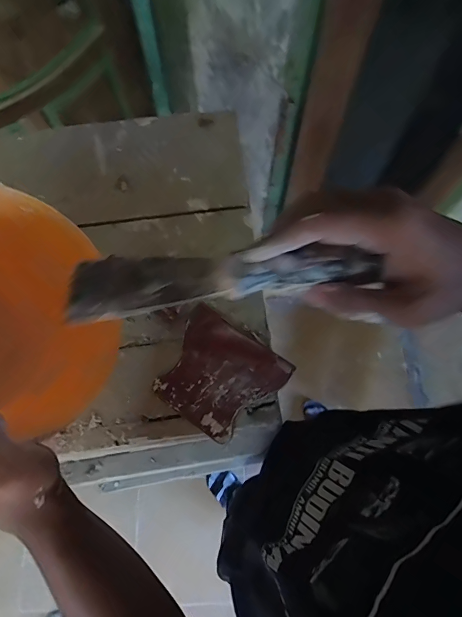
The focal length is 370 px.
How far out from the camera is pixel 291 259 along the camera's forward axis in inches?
8.29

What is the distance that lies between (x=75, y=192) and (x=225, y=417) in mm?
320

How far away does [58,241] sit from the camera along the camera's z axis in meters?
0.282

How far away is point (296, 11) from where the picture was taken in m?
0.498

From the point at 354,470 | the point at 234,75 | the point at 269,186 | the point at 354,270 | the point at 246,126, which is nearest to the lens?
the point at 354,270

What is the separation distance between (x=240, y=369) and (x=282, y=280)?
177 mm

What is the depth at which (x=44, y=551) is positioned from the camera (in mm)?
233

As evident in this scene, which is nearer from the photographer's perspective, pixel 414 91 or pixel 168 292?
pixel 168 292

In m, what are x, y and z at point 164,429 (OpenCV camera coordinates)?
(-0.065, 0.118, 0.359)

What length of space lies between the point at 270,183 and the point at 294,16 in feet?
1.123

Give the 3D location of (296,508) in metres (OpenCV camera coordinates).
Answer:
(0.068, 0.206, 0.381)

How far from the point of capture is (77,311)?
0.662 ft

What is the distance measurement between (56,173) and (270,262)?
35.9 centimetres

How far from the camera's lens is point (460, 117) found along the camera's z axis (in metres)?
0.706

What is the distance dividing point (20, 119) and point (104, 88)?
278mm

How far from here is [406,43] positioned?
61.4cm

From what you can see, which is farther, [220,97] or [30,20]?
[30,20]

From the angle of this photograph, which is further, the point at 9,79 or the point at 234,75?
the point at 9,79

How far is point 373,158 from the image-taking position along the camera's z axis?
91.7cm

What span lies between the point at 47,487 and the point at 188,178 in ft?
1.146

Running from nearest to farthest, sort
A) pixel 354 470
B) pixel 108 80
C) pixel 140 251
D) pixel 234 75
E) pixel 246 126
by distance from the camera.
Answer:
pixel 354 470 < pixel 140 251 < pixel 234 75 < pixel 246 126 < pixel 108 80

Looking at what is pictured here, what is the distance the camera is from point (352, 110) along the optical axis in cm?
81.9

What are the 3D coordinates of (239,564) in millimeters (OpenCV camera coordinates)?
(11, 320, 462)
